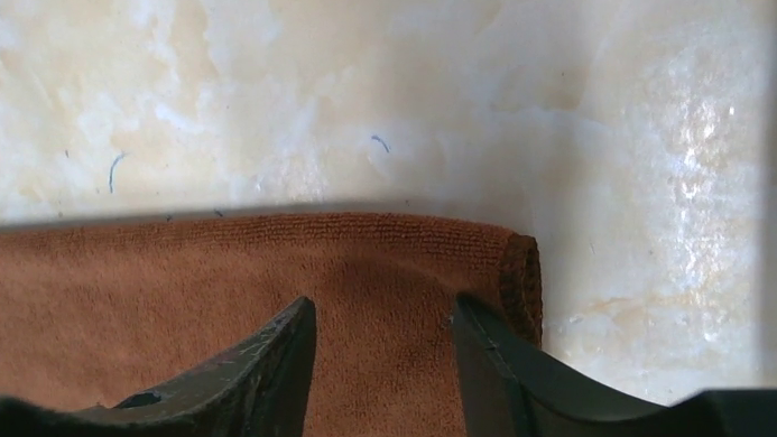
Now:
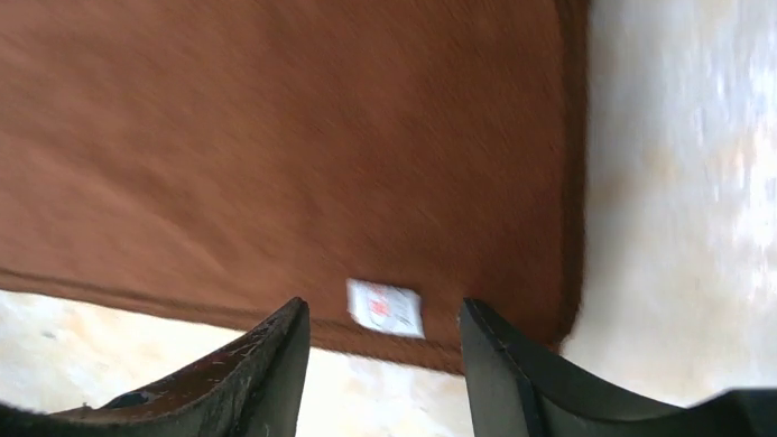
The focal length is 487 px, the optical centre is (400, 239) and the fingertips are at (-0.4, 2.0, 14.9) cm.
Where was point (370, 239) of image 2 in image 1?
out of view
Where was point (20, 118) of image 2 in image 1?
[19, 341]
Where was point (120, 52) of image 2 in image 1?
[127, 303]
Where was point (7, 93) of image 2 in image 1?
[6, 321]
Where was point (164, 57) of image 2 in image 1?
[169, 312]
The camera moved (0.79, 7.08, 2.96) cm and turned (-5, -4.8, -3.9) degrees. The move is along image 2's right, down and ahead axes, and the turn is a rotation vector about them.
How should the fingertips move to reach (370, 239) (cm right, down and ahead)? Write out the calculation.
Match in image 1: out of view, so can't triangulate
Depth: about 16.4 cm
Right of the camera = (x - centre x) * depth / focal length = (370 - 400) * 16.4 / 487 = -1.0 cm
Down from the camera = (y - centre y) * depth / focal length = (239 - 239) * 16.4 / 487 = 0.0 cm
Offset = (right, down, depth) - fingertips = (-1.0, 0.0, 16.4) - (-0.4, 2.0, 14.9) = (-0.6, -2.0, 1.5) cm
Between the fingers? no
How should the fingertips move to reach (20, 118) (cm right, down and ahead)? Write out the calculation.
Match in image 1: (19, 341)
Lens distortion: small
Without the rotation = (19, 341) rotated by (5, 4.8, 3.9) degrees = (81, 270)
Disparity in y = 270 - 118 = 152 px
Pixels from centre = 270 - 239 = 31 px
Depth = (focal length * move down - pixels from centre * move ahead) / disparity = (487 * 7.08 - 31 * 2.96) / 152 = (3447.96 - 91.76) / 152 = 3356.2 / 152 = 22.1 cm
Right of the camera: about -17.5 cm
Down from the camera: about -5.6 cm
Offset = (right, down, depth) - fingertips = (-17.5, -5.6, 22.1) - (-0.4, 2.0, 14.9) = (-17.1, -7.6, 7.2) cm
Between the fingers? no
